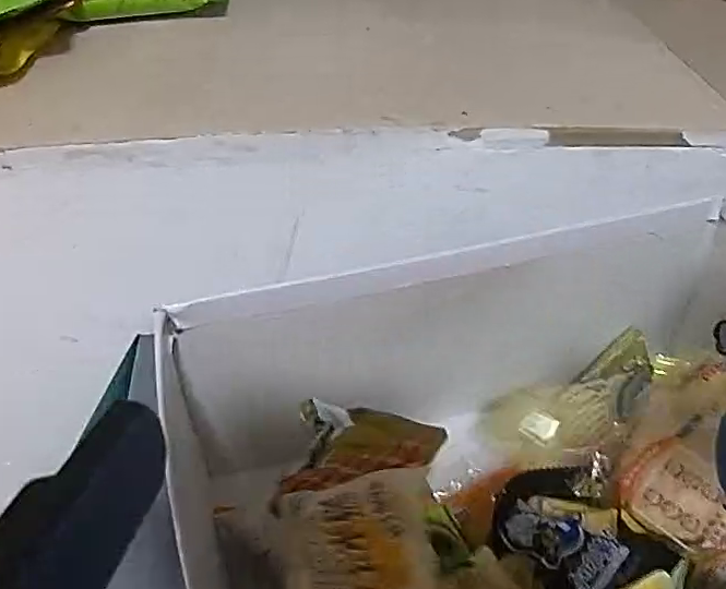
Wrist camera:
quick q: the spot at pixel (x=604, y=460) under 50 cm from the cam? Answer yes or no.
Yes
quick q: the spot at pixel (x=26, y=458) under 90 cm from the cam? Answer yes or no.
Yes
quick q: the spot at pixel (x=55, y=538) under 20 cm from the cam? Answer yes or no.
Yes
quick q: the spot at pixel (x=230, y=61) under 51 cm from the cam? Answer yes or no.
Yes
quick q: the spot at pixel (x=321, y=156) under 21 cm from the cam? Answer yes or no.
No
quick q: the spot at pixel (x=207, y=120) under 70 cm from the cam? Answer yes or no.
Yes
